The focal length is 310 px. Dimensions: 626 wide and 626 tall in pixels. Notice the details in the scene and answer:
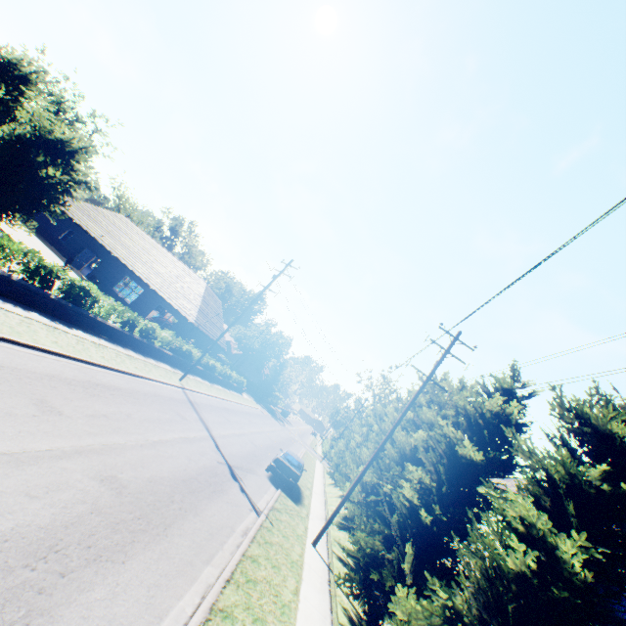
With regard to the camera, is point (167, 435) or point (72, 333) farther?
point (72, 333)

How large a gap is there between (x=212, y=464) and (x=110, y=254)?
1119 inches

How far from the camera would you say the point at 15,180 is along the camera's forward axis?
10.8m

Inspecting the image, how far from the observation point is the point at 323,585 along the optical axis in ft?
34.5

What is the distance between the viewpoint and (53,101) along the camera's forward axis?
5831 cm

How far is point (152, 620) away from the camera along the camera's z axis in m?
5.00

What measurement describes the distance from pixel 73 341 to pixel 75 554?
402 inches

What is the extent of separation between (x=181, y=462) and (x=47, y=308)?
29.6 feet

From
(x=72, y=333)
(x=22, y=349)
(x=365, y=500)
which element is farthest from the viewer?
(x=365, y=500)

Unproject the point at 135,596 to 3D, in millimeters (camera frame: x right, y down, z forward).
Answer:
(-2920, 4658, 5148)

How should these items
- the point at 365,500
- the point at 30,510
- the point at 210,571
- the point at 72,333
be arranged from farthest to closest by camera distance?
the point at 365,500, the point at 72,333, the point at 210,571, the point at 30,510

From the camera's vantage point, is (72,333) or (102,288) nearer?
(72,333)

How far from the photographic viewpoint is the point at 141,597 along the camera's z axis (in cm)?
521

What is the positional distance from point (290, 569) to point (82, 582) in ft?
22.7

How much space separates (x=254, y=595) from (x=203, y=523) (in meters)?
2.21

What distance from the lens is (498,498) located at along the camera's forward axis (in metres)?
7.02

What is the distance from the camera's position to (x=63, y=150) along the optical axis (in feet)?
39.7

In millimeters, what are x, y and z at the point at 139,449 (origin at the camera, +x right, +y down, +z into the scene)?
(-5218, 4101, 9406)

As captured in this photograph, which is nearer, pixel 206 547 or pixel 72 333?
pixel 206 547

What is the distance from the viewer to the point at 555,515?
6.52 m

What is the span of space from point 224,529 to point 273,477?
9.80 m

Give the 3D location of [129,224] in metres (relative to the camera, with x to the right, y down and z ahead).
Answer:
(-22.72, -10.97, 38.78)

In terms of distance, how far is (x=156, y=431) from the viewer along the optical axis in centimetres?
1144
